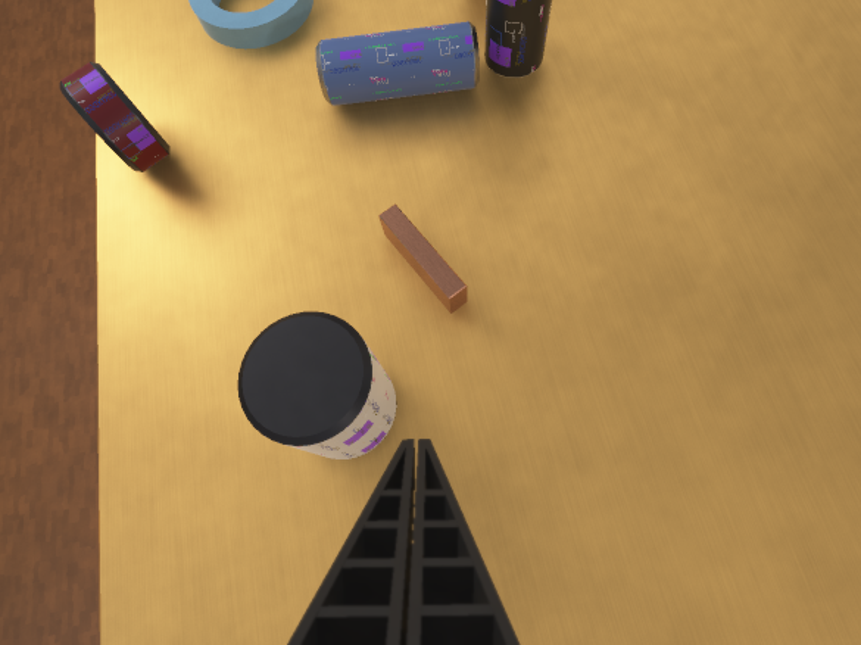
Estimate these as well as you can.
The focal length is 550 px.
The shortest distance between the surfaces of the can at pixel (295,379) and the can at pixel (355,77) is 21.9 cm.
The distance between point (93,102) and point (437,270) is 28.4 cm.
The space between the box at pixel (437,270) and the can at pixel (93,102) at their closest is 19.1 cm.
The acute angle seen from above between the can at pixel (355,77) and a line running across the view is 6°.
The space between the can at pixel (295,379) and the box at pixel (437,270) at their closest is 6.6 cm.
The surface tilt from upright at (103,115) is 51°.
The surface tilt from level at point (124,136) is 65°.
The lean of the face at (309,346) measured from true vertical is 90°.
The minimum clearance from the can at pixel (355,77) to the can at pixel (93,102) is 13.4 cm.
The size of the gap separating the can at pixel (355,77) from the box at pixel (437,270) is 11.3 cm.
